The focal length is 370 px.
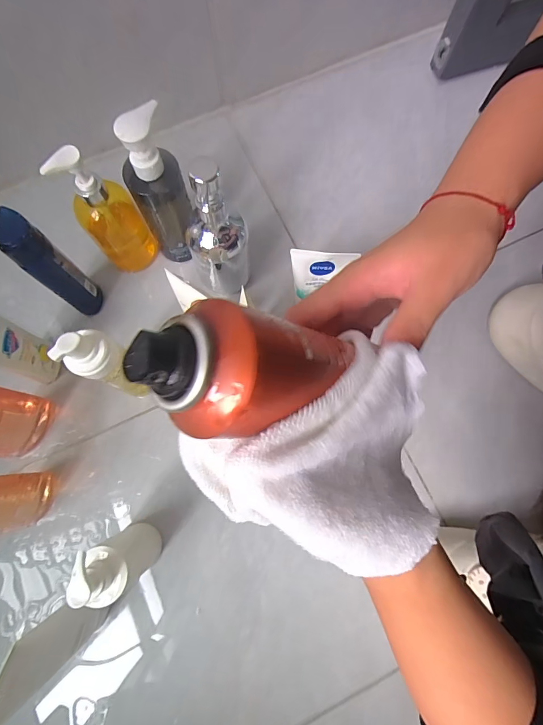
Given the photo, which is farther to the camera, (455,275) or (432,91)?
(432,91)

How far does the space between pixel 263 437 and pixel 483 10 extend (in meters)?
0.699

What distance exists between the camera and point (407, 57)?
24.30 inches

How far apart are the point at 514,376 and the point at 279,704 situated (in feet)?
1.626

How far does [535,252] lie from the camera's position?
0.520 meters

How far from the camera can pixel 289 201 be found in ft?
1.852

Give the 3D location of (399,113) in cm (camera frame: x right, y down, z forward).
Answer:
(20.6, -40.0, 59.8)

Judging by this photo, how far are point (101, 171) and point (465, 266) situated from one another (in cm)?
58.3

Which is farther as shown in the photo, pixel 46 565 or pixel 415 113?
pixel 415 113

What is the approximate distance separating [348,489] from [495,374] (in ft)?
1.492

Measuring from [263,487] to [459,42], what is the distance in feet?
2.359

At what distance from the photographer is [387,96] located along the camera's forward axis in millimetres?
603

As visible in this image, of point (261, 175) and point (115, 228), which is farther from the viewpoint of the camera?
point (261, 175)

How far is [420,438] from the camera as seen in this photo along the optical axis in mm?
500

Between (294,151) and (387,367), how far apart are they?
534mm

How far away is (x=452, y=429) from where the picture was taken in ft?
1.645

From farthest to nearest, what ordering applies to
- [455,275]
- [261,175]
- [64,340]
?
[261,175] → [64,340] → [455,275]

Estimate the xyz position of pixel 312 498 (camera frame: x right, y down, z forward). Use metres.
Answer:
(0.015, 0.049, 0.134)

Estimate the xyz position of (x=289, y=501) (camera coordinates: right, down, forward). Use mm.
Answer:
(6, 48, 129)

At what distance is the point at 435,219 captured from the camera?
210 mm

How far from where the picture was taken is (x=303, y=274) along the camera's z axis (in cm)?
43.4

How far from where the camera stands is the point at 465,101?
61.7 cm

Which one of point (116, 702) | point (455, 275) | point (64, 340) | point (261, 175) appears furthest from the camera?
point (261, 175)
